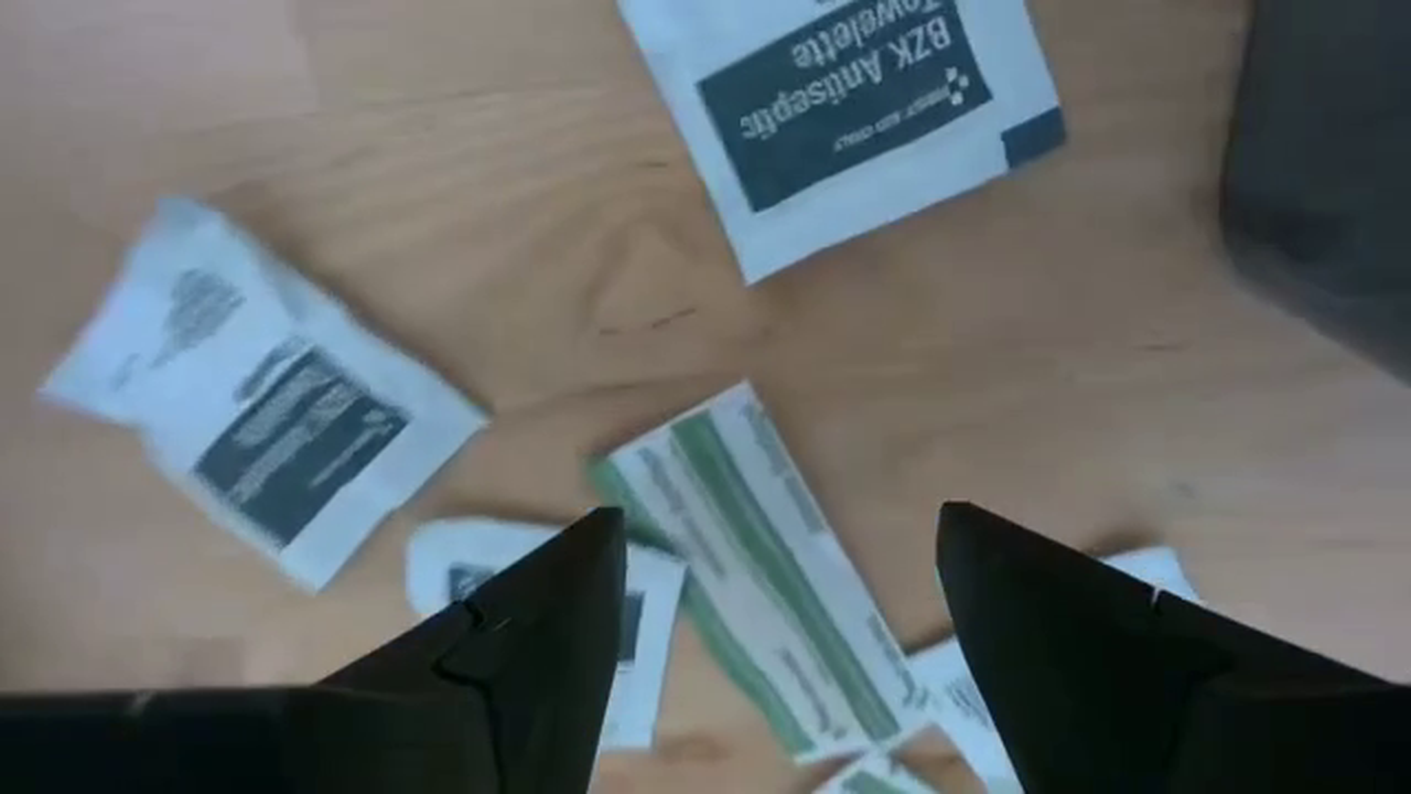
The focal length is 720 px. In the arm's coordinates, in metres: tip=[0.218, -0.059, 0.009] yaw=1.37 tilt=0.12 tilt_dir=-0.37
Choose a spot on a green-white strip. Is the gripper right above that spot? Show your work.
Green-white strip: at (759, 561)
Spot straight below the gripper: (772, 472)
Error right in the image ≈ -0.001 m
Error up in the image ≈ -0.019 m
Image right, in the arm's axes = (cos(yaw), sin(yaw)) = (cos(1.37), sin(1.37)) = (0.199, 0.980)
Image up, in the arm's axes = (-sin(yaw), cos(yaw)) = (-0.980, 0.199)
Move = error right × image right + error up × image up = -0.001 × (0.199, 0.980) + (-0.019) × (-0.980, 0.199) = (0.018, -0.005) m
Target = tip + move = (0.218, -0.059) + (0.018, -0.005) = (0.236, -0.064) m
Distance to move = √(0.018² + (-0.005)²) = 0.019 m
Lined up (within 0.02 m)? 0.019 < 0.02, so yes
